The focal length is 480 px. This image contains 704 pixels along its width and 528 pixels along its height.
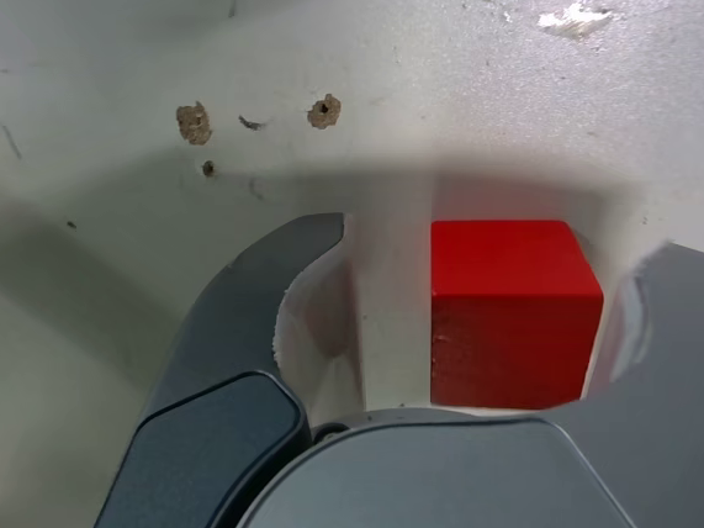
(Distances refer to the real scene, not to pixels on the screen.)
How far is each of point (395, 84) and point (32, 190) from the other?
122 mm

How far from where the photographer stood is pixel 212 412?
7.0cm

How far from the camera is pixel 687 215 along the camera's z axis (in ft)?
0.429

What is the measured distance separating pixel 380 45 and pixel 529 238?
0.207 ft

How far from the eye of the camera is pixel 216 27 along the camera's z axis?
0.400ft

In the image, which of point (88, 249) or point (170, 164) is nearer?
point (170, 164)

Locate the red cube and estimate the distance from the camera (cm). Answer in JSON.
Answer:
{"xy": [515, 307], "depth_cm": 10.8}

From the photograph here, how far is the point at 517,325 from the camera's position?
4.31 inches

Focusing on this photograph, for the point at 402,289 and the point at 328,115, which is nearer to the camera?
the point at 328,115

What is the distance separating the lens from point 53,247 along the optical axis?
0.167 m

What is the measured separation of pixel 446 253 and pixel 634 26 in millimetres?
67

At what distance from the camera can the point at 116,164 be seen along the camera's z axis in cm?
14.7

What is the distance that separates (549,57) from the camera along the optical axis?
11.5 cm

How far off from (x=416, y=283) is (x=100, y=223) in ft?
0.349

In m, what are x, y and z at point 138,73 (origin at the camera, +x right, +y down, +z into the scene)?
(-0.058, -0.052, 0.131)

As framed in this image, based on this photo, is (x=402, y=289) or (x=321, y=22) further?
(x=402, y=289)

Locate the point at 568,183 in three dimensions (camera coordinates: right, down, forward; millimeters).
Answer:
(59, -22, 130)

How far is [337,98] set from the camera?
12.7cm
